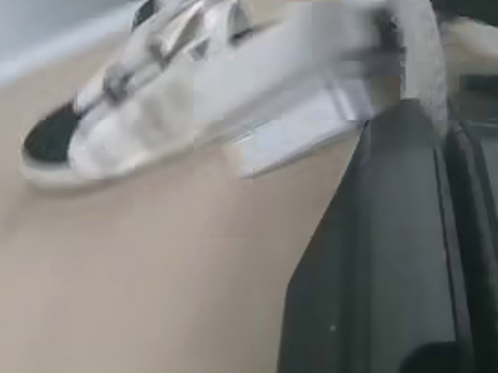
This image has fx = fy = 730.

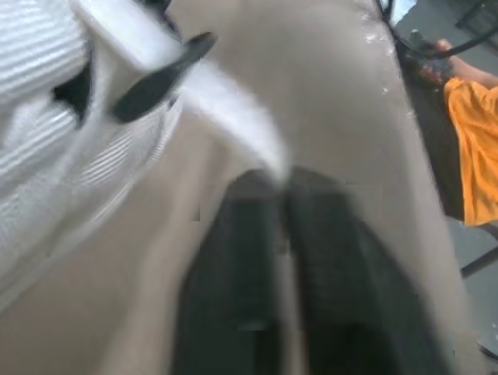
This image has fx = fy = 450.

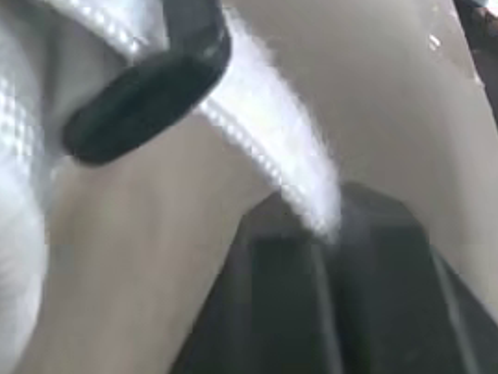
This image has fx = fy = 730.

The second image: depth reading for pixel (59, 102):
65 mm
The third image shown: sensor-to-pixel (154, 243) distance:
139 mm
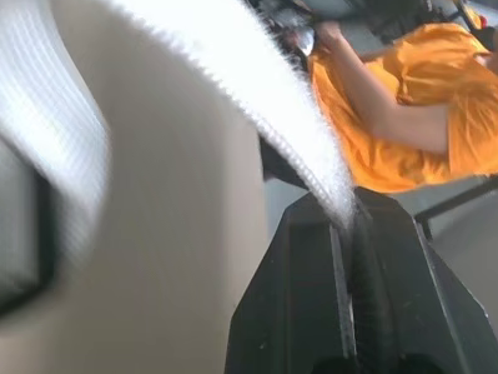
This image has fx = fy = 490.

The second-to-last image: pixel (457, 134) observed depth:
236 mm
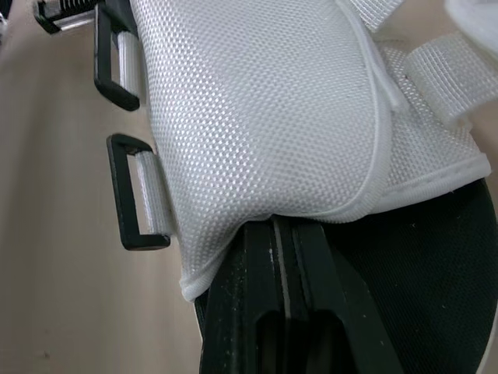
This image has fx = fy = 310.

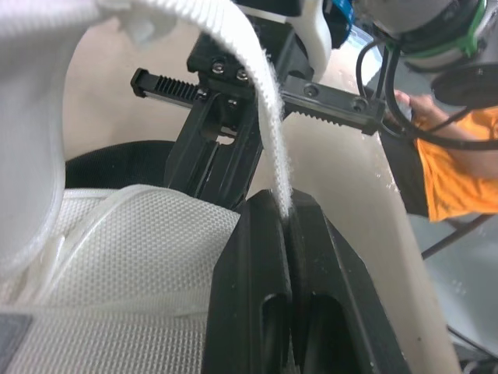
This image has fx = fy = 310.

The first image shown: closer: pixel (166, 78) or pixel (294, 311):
pixel (294, 311)
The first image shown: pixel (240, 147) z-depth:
412 mm
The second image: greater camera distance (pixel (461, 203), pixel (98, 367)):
pixel (461, 203)
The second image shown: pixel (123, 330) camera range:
110 mm
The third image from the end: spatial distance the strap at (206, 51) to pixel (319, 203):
29 mm
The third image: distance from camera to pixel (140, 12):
60 mm
